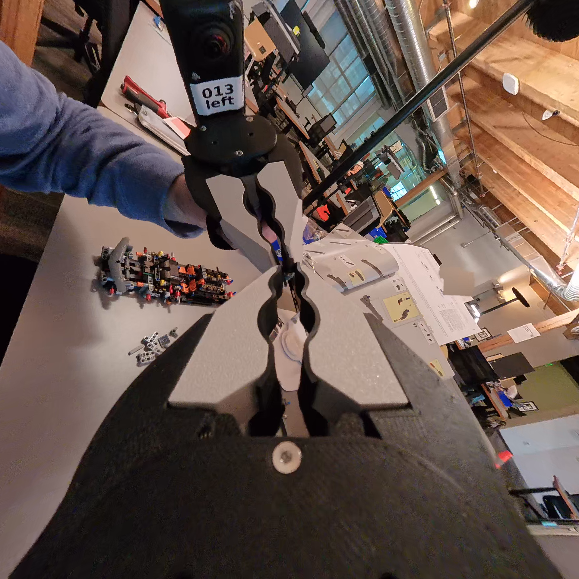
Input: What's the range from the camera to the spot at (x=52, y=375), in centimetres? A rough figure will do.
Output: 29 cm
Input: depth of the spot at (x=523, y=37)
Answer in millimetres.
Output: 3212 mm
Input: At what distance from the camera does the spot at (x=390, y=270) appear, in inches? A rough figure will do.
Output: 23 in
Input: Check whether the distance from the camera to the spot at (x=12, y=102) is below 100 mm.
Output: No
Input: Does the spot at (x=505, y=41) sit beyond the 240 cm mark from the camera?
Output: Yes
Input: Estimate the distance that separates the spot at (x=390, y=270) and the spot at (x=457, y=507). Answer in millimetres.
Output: 588 mm
